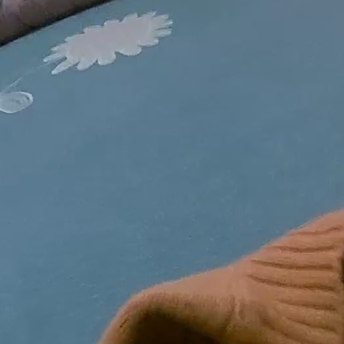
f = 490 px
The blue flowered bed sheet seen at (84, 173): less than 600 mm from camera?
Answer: Yes.
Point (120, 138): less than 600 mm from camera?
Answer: Yes.
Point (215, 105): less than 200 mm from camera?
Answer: No.
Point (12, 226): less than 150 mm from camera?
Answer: No.
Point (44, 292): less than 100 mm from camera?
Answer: No.
